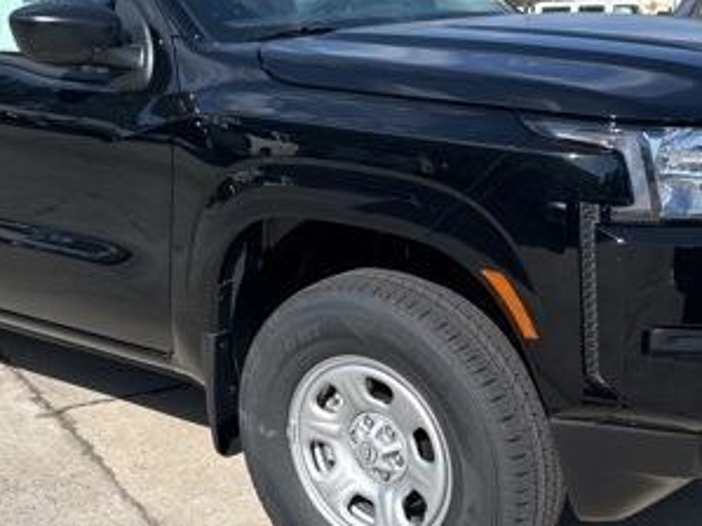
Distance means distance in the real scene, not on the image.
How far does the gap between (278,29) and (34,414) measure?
1.89m

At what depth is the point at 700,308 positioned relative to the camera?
240 cm

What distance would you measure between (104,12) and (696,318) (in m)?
1.70

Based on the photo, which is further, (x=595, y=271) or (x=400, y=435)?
(x=400, y=435)

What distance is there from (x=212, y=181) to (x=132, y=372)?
2.02m

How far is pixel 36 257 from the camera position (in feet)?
11.6

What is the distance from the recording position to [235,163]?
292 centimetres

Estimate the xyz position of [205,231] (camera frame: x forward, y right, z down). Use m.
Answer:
(3.04, -0.38, -0.08)

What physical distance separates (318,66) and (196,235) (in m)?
0.58

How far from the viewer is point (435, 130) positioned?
8.45 ft

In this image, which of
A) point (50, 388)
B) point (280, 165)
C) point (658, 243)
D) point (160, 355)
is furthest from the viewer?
point (50, 388)

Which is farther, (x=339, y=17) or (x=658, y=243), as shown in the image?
(x=339, y=17)

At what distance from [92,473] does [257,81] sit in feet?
5.13

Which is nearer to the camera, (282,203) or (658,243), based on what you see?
(658,243)

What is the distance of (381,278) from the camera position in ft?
9.24

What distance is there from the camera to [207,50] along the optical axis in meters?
3.05

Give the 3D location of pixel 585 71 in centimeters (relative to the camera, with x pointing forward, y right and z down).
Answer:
(256, 51, -42)

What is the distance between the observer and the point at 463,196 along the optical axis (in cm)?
254

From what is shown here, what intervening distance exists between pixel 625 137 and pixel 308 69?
0.83 meters

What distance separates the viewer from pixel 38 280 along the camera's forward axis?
11.7ft

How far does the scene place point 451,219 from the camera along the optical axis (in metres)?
2.58

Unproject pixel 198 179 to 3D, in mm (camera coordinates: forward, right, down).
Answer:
(3025, -401, -219)

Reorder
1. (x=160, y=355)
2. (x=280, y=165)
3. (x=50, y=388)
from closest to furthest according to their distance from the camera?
(x=280, y=165)
(x=160, y=355)
(x=50, y=388)
